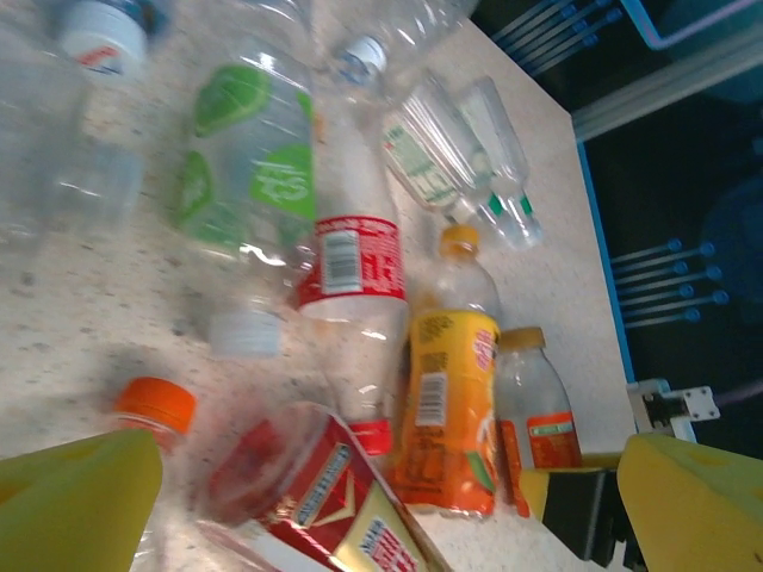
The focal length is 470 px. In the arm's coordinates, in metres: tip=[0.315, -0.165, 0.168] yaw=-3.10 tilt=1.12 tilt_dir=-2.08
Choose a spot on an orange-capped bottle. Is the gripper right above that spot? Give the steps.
Orange-capped bottle: at (155, 411)
Going straight down, the gripper lands at: (117, 464)
Offset right in the picture ≈ 0.000 m
Offset up in the picture ≈ 0.019 m
Picture right, in the arm's axes = (cos(yaw), sin(yaw)) = (cos(-3.10), sin(-3.10)) = (-0.999, -0.042)
Picture up, in the arm's axes = (-sin(yaw), cos(yaw)) = (0.042, -0.999)
Move = offset right * picture right + offset up * picture up = 0.000 * (-0.999, -0.042) + 0.019 * (0.042, -0.999) = (0.001, -0.019) m
Target = tip + move = (0.315, -0.165) + (0.001, -0.019) = (0.316, -0.184) m
Distance to move = sqrt(0.001^2 + (-0.019)^2) = 0.019 m
Lined up (within 0.02 m)? 0.019 < 0.02, so yes
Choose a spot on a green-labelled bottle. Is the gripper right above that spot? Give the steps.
Green-labelled bottle: at (256, 167)
Going straight down, the gripper lands at: (117, 464)
Offset right in the picture ≈ 0.013 m
Offset up in the picture ≈ 0.127 m
Picture right, in the arm's axes = (cos(yaw), sin(yaw)) = (cos(-3.10), sin(-3.10)) = (-0.999, -0.042)
Picture up, in the arm's axes = (-sin(yaw), cos(yaw)) = (0.042, -0.999)
Move = offset right * picture right + offset up * picture up = 0.013 * (-0.999, -0.042) + 0.127 * (0.042, -0.999) = (-0.008, -0.127) m
Target = tip + move = (0.315, -0.165) + (-0.008, -0.127) = (0.307, -0.292) m
Distance to move = sqrt((-0.008)^2 + (-0.127)^2) = 0.127 m
Lined up (within 0.02 m)? 0.127 >= 0.02, so no
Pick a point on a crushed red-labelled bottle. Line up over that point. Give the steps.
Crushed red-labelled bottle: at (322, 489)
Going straight down, the gripper lands at: (117, 464)
Offset right in the picture ≈ 0.058 m
Offset up in the picture ≈ -0.008 m
Picture right, in the arm's axes = (cos(yaw), sin(yaw)) = (cos(-3.10), sin(-3.10)) = (-0.999, -0.042)
Picture up, in the arm's axes = (-sin(yaw), cos(yaw)) = (0.042, -0.999)
Move = offset right * picture right + offset up * picture up = 0.058 * (-0.999, -0.042) + (-0.008) * (0.042, -0.999) = (-0.058, 0.006) m
Target = tip + move = (0.315, -0.165) + (-0.058, 0.006) = (0.257, -0.159) m
Distance to move = sqrt((-0.058)^2 + 0.006^2) = 0.058 m
Already lined up (within 0.02 m)? 0.058 >= 0.02, so no
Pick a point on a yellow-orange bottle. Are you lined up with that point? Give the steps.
Yellow-orange bottle: at (447, 411)
Going straight down, the gripper lands at: (117, 464)
Offset right in the picture ≈ 0.166 m
Offset up in the picture ≈ 0.035 m
Picture right, in the arm's axes = (cos(yaw), sin(yaw)) = (cos(-3.10), sin(-3.10)) = (-0.999, -0.042)
Picture up, in the arm's axes = (-sin(yaw), cos(yaw)) = (0.042, -0.999)
Move = offset right * picture right + offset up * picture up = 0.166 * (-0.999, -0.042) + 0.035 * (0.042, -0.999) = (-0.164, -0.042) m
Target = tip + move = (0.315, -0.165) + (-0.164, -0.042) = (0.151, -0.207) m
Distance to move = sqrt((-0.164)^2 + (-0.042)^2) = 0.169 m
Lined up (within 0.02 m)? 0.169 >= 0.02, so no
